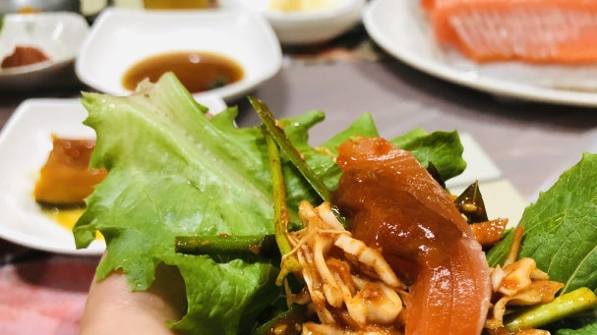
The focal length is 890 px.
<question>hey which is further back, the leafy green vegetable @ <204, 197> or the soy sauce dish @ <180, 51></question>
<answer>It's the soy sauce dish.</answer>
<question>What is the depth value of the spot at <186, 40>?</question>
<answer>The camera is 50.1 centimetres from the spot at <186, 40>.</answer>
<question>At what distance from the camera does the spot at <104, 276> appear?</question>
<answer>That's 29.7 centimetres.</answer>
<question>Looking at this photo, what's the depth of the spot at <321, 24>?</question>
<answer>Around 50.2 centimetres.</answer>
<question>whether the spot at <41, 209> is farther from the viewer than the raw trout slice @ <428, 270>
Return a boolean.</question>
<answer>True</answer>
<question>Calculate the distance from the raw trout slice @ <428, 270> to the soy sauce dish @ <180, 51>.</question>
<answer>They're about 27.0 centimetres apart.</answer>
